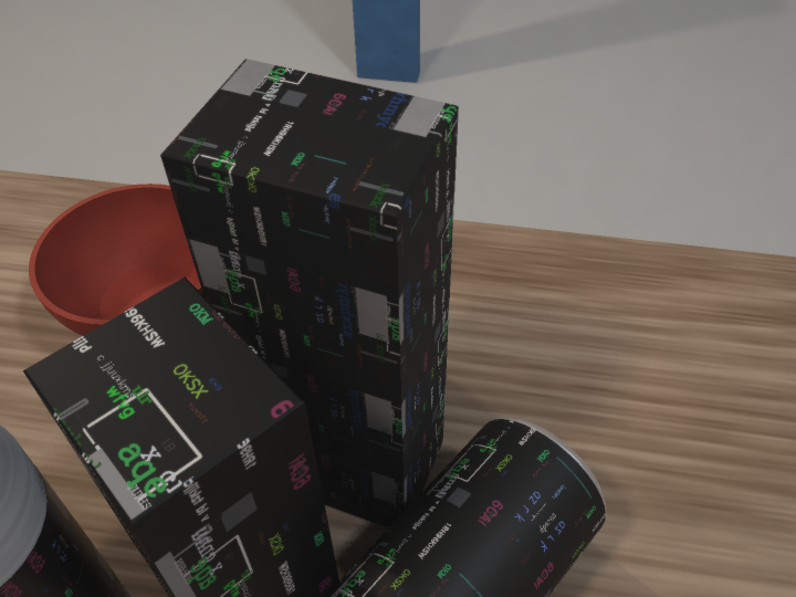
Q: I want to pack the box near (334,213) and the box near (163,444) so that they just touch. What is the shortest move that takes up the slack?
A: 0.5 inches
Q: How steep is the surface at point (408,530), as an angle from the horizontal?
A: 38 degrees
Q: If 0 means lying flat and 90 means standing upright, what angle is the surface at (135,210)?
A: 73 degrees
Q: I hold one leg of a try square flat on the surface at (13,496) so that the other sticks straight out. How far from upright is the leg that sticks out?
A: 65 degrees
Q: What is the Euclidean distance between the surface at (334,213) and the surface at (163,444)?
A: 3.1 inches
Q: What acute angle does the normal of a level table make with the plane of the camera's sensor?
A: 50 degrees
